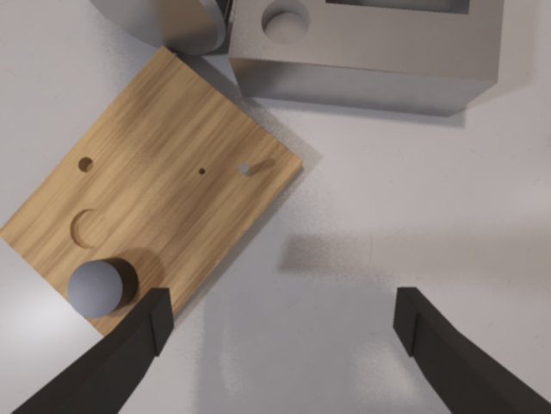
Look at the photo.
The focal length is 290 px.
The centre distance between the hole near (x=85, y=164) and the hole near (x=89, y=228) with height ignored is 0.044 m.
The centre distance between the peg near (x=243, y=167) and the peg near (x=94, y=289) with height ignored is 0.114 m.
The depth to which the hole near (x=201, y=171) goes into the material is 0.005 m.
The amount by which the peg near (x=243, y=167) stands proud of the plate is 0.015 m.
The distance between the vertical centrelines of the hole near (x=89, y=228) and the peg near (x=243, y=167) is 0.112 m.
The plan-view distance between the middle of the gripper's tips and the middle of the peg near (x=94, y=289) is 0.112 m.
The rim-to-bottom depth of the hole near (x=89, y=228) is 0.004 m.
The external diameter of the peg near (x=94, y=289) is 0.034 m.
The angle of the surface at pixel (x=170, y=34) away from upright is 0°.
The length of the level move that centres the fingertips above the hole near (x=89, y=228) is 0.135 m.
